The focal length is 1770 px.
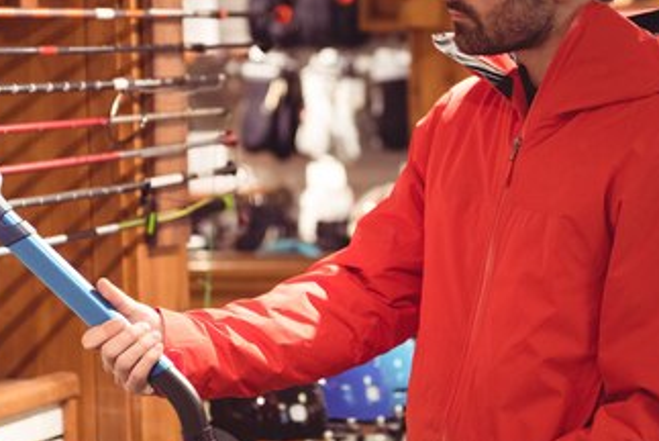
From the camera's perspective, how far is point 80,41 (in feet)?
12.2

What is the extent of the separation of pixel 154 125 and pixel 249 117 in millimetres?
4462

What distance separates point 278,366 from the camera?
254 cm

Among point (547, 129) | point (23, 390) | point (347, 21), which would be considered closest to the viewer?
point (547, 129)

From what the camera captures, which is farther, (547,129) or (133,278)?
(133,278)

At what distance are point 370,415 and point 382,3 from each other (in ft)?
10.8

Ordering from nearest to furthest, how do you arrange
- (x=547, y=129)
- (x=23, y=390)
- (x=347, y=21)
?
(x=547, y=129) < (x=23, y=390) < (x=347, y=21)

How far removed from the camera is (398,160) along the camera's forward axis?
8238 mm

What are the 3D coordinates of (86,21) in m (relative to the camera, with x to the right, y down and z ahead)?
(-0.50, -0.41, 3.69)

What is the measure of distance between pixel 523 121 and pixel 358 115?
5.84m

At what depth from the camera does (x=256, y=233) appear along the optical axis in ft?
25.7

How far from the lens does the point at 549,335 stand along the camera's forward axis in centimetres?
222

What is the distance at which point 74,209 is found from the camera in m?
3.78

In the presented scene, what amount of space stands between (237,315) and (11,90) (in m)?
0.95

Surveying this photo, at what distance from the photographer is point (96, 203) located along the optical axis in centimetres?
376

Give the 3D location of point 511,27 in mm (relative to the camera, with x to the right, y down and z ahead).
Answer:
(239, -253, 2323)

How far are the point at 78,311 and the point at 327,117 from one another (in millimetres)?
5817

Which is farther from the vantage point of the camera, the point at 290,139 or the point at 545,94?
the point at 290,139

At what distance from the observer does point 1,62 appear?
3.82m

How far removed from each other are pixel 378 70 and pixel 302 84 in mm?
349

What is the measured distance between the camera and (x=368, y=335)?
261 cm

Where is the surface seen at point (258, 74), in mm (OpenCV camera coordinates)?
(-334, -683, 8333)

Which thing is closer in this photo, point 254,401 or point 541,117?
point 541,117
